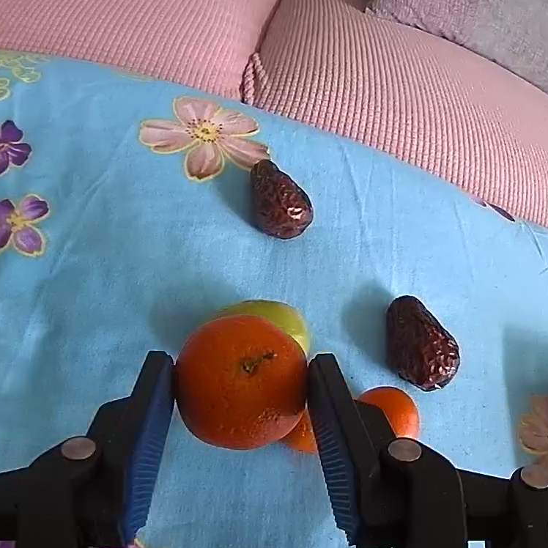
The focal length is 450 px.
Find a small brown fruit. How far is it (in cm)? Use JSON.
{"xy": [283, 209], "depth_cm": 24.6}
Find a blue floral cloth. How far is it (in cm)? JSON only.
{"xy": [22, 223], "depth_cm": 21.8}
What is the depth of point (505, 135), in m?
0.44
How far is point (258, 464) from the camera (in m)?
0.18
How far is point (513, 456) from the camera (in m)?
0.20
